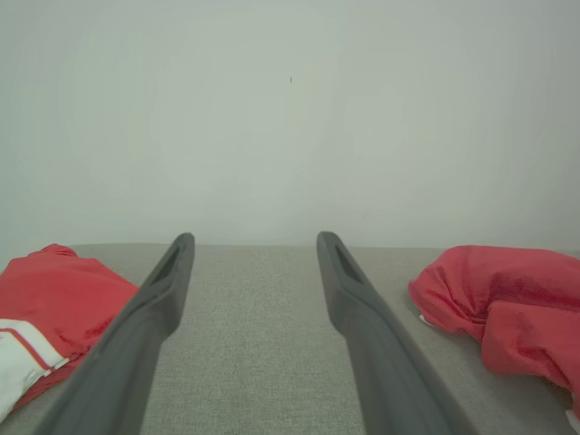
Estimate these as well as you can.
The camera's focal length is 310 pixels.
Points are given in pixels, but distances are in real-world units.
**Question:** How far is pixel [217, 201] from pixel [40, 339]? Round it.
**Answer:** 0.42m

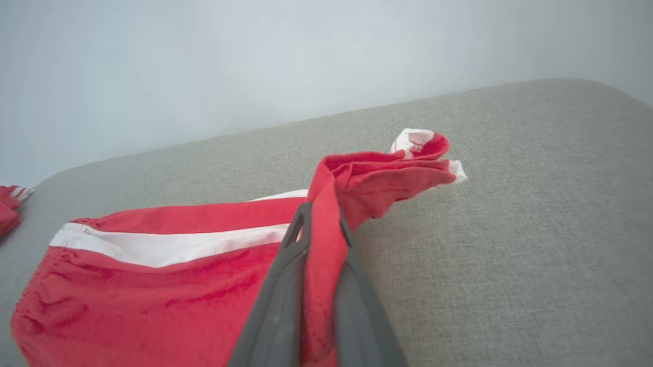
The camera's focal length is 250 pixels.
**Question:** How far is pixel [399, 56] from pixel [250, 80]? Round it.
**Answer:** 0.29m

